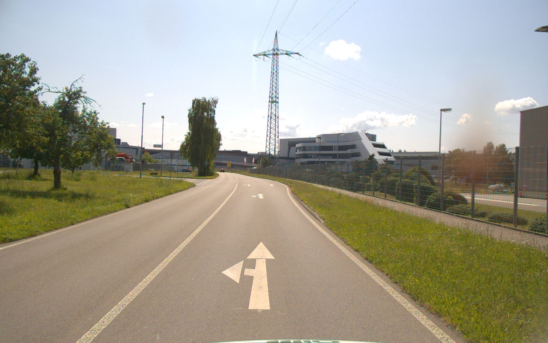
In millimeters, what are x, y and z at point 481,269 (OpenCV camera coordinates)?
(2979, 1405, 6762)

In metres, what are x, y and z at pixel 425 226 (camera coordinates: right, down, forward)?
(3.71, 1.38, 11.67)

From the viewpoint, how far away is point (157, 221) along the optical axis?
13894 mm

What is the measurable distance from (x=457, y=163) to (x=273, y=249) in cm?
1003

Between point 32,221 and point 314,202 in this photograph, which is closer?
point 32,221

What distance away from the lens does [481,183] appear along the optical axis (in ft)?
48.2

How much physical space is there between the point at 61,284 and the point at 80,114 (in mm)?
19603

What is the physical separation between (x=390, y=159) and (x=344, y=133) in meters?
44.9

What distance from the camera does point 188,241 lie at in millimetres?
9965

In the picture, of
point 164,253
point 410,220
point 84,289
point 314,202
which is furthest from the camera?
point 314,202

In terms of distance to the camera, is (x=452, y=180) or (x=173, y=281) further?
(x=452, y=180)

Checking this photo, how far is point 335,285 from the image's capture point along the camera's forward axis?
6.34 m

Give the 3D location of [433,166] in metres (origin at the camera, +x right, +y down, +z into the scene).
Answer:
(6.27, -0.10, 18.64)

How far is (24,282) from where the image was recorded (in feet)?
20.6

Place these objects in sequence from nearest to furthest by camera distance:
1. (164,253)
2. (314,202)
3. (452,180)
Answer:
1. (164,253)
2. (452,180)
3. (314,202)

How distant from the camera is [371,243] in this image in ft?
30.8

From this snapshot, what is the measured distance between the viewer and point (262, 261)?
311 inches

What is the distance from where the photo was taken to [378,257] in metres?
7.78

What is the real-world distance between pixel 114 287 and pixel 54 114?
719 inches

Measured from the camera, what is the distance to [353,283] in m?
6.41

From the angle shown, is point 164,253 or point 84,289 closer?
point 84,289

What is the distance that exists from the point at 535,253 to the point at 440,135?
34036 millimetres

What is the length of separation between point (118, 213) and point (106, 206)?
89cm
